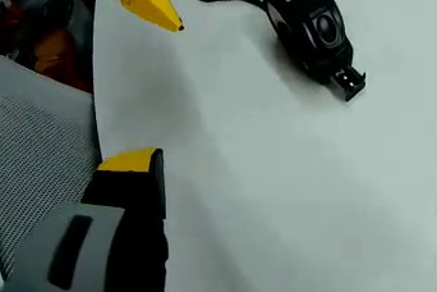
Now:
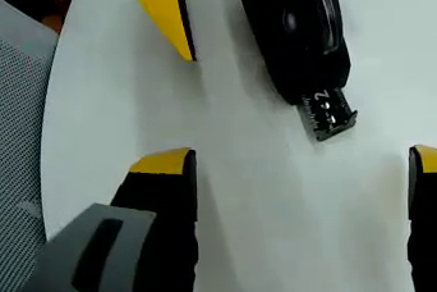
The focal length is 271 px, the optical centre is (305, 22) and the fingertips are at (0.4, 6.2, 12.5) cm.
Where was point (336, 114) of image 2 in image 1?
[353, 80]
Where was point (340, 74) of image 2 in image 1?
[348, 57]
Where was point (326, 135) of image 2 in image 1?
[351, 94]
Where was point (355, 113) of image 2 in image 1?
[364, 75]
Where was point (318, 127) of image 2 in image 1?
[345, 90]
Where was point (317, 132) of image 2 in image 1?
[345, 94]
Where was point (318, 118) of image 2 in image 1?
[343, 85]
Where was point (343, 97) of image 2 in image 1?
[353, 70]
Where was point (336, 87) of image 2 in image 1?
[348, 65]
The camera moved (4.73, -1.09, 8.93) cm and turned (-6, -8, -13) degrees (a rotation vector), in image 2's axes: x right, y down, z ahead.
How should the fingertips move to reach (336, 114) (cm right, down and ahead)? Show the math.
In image 1: (353, 80)
Lens distortion: small
With the camera's turn undone = (353, 80) rotated by (6, 8, 13) degrees = (380, 66)
Shift in y = 66 − 114 = -48 px
Pixels from centre = 66 − 22 = 44 px
Depth = (focal length × move down − pixels from centre × move ahead) ÷ shift = (271 × (-1.09) − 44 × 8.93) ÷ (-48) = (-295.39 − 392.92) ÷ (-48) = -688.31 ÷ (-48) = 14.3 cm
Right of the camera ≈ 1.7 cm
Down from the camera ≈ 5.1 cm
From the fingertips = (right, down, depth) − fingertips = (1.7, 5.1, 14.3) − (0.4, 6.2, 12.5) = (1.3, -1.1, 1.8) cm
Between the fingers? no
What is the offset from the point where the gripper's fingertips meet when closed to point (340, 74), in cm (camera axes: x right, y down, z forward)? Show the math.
In image 1: (348, 57)
Lens distortion: small
With the camera's turn undone = (348, 57) rotated by (6, 8, 13) degrees = (381, 43)
Shift in x = 381 − 340 = 41 px
Pixels from centre = 381 − 305 = 76 px
Depth = (focal length × move right − pixels from centre × move ahead) ÷ shift = (271 × 4.73 − 76 × 8.93) ÷ 41 = (1281.83 − 678.68) ÷ 41 = 603.15 ÷ 41 = 14.7 cm
Right of the camera = (x − centre x) × depth ÷ focal length = (340 − 305) × 14.7 ÷ 271 = 1.9 cm
Down from the camera = (y − centre y) × depth ÷ focal length = (74 − 22) × 14.7 ÷ 271 = 2.8 cm
From the fingertips = (right, down, depth) − fingertips = (1.9, 2.8, 14.7) − (0.4, 6.2, 12.5) = (1.5, -3.4, 2.2) cm
Between the fingers? no
